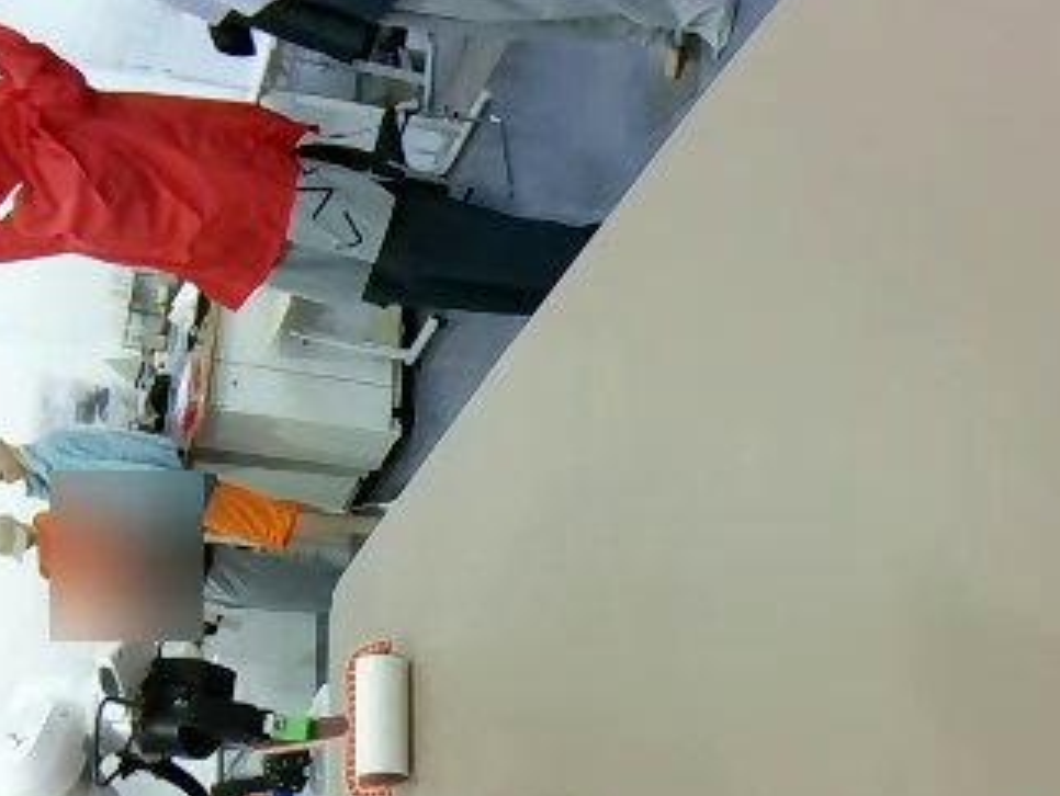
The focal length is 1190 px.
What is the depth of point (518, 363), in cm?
79.7
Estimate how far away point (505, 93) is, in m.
3.848
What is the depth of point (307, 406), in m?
4.485
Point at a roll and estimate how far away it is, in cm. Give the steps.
Pixel: (383, 672)
Edges: (381, 656), (381, 784)
Size in pixels = 784 - 656 = 128 px
Physical size ≈ 10.6 cm
Depth = focal length * physical size / size in pixels = 1190 * 10.6 / 128 = 98.5 cm
